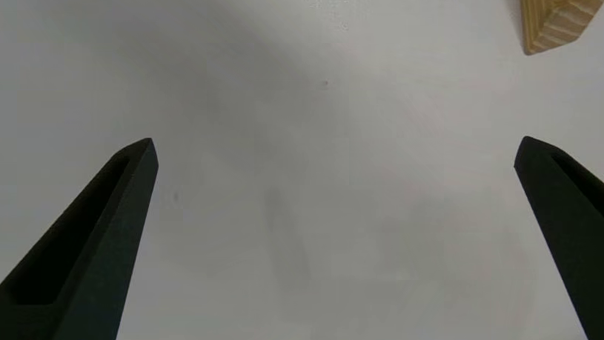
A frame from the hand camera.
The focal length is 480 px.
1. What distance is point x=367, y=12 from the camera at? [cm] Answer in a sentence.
Relative to the camera, point x=367, y=12 sits at a depth of 20 centimetres.
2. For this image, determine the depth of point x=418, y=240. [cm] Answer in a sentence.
Seen from the camera, point x=418, y=240 lies at a depth of 25 centimetres.
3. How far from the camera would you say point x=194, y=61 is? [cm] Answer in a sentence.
In this image, the depth of point x=194, y=61 is roughly 20 centimetres.
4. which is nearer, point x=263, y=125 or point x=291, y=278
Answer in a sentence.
Weighing point x=263, y=125 against point x=291, y=278 for camera distance, the nearer is point x=263, y=125.
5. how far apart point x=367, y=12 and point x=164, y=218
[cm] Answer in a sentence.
The 3D distance between point x=367, y=12 and point x=164, y=218 comes to 13 centimetres.
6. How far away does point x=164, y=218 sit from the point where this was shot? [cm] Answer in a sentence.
Point x=164, y=218 has a depth from the camera of 22 centimetres.
